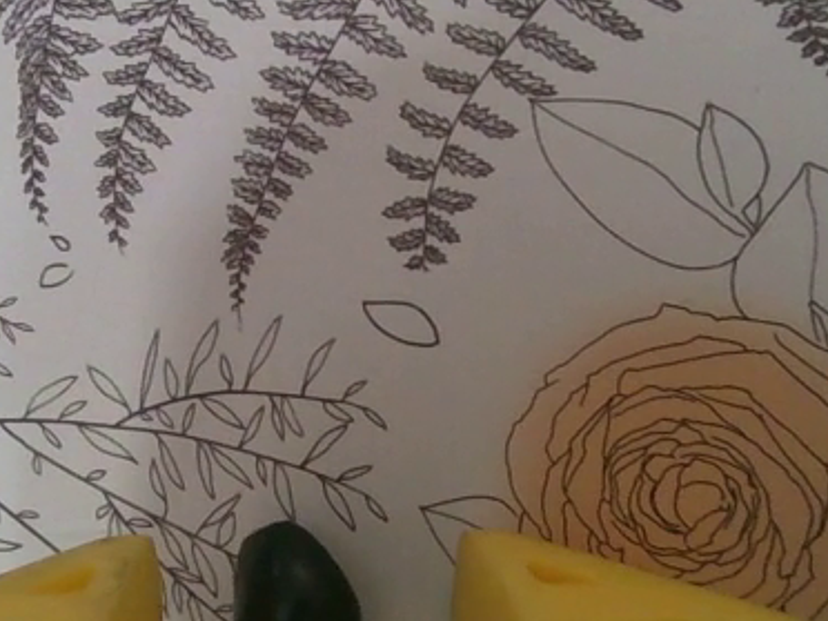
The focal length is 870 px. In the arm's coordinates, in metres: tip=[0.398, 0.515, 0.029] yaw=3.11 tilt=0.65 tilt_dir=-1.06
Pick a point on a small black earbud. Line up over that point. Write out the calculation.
Small black earbud: pixel (290, 608)
Where the gripper would land: (310, 571)
Gap right in the image: about -0.002 m
Gap up in the image: about -0.004 m
Image right, in the arm's axes = (cos(yaw), sin(yaw)) = (cos(3.11), sin(3.11)) = (-1.000, 0.032)
Image up, in the arm's axes = (-sin(yaw), cos(yaw)) = (-0.032, -1.000)
Move = gap right * image right + gap up * image up = -0.002 * (-1.000, 0.032) + (-0.004) * (-0.032, -1.000) = (0.002, 0.004) m
New position = tip + move = (0.398, 0.515) + (0.002, 0.004) = (0.400, 0.519) m
Length of the move = sqrt(0.002^2 + 0.004^2) = 0.004 m
Lined up before moving (within 0.02 m)? 0.004 < 0.02, so yes
